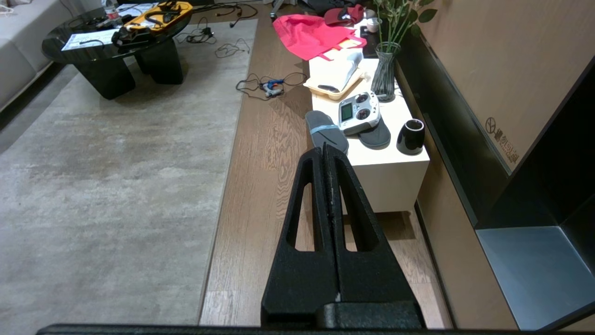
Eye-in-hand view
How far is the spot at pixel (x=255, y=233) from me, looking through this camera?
Depth: 133 centimeters.
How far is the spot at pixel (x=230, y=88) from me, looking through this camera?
Depth: 213 centimeters.
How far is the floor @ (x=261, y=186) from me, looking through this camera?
Depth: 151 centimeters.
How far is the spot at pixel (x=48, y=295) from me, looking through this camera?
Depth: 121 centimeters.
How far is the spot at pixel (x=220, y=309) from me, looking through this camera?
Depth: 112 centimeters.
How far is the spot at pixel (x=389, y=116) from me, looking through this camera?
Depth: 118 centimeters.
